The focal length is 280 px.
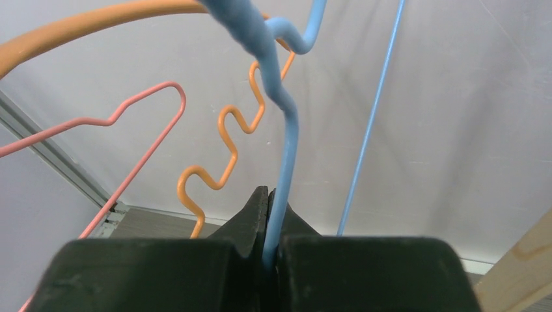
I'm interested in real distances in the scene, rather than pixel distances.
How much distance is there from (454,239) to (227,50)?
1.452 feet

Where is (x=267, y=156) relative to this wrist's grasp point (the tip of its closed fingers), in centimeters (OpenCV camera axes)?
(-0.4, -2.2, 27.7)

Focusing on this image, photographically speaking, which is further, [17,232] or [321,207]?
[17,232]

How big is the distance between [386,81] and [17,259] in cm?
71.1

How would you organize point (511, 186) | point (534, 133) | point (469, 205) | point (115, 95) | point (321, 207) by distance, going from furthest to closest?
1. point (321, 207)
2. point (115, 95)
3. point (469, 205)
4. point (511, 186)
5. point (534, 133)

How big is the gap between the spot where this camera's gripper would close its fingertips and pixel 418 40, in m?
0.21

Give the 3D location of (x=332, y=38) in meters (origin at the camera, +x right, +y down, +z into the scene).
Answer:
(0.059, -0.118, 0.272)

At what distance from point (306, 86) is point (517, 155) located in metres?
0.24

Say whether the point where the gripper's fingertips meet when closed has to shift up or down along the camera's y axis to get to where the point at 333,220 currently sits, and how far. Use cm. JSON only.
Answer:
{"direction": "down", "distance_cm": 9.0}

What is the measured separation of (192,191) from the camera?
0.57 metres

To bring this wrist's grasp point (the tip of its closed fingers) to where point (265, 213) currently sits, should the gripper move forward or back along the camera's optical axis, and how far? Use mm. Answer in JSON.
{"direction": "back", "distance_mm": 45}

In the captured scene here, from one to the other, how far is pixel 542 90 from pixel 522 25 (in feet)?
0.23

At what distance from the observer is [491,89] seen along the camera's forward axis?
0.862 feet

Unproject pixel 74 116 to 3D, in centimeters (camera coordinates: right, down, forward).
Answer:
(-34.6, -7.6, 48.7)

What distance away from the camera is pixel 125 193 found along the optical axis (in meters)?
0.67

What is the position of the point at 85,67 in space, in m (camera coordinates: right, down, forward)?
(-0.265, -0.131, 0.395)

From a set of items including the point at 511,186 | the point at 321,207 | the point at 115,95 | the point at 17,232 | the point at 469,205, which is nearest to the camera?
the point at 511,186

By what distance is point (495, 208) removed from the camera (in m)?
0.37

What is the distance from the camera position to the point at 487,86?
0.26m

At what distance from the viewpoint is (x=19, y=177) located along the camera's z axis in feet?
1.77

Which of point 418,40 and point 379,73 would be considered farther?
point 379,73

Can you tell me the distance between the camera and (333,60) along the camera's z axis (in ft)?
0.94

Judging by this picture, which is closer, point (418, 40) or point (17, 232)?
point (418, 40)

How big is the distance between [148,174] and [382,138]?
0.45 m

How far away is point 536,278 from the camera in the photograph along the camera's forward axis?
0.16 metres

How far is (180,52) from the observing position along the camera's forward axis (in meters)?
0.33

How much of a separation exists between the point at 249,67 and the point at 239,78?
0.072ft
